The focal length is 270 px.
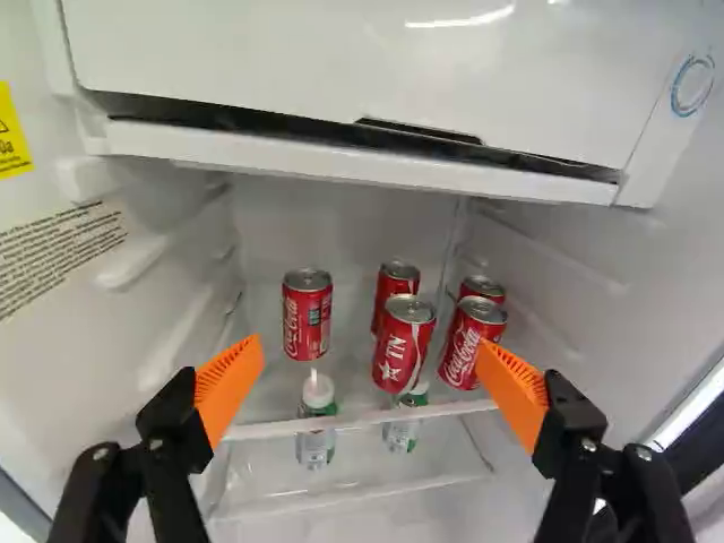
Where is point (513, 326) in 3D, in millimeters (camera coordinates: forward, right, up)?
(372, 191, -57)

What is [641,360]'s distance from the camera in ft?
0.75

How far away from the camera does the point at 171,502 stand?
8.2 cm

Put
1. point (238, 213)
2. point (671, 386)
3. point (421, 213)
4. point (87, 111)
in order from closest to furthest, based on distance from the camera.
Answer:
1. point (87, 111)
2. point (671, 386)
3. point (238, 213)
4. point (421, 213)

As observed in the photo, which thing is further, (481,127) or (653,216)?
(653,216)

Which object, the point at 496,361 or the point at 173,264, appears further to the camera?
the point at 173,264

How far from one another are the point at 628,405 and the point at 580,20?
11.70 inches

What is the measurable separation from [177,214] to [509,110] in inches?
10.35

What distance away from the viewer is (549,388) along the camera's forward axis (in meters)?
0.12

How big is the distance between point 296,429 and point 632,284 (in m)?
0.34

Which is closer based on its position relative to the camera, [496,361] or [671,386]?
[496,361]

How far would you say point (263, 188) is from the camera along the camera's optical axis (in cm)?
39.7

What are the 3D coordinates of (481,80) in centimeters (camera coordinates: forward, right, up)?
(14.5, 5.8, 11.2)

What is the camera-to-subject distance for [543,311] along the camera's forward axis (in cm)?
32.5

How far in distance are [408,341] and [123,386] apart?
8.62 inches

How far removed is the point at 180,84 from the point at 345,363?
0.50 m

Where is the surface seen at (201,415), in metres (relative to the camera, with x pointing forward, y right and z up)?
(0.115, -0.074, -0.056)

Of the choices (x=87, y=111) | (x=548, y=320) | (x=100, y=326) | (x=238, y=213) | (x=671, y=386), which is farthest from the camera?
(x=238, y=213)

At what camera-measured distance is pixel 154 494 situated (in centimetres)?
8.4

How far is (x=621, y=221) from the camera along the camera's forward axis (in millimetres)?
244

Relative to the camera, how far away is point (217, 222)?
1.064 feet

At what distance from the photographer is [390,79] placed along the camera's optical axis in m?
0.14

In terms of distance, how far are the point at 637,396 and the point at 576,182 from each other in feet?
0.64
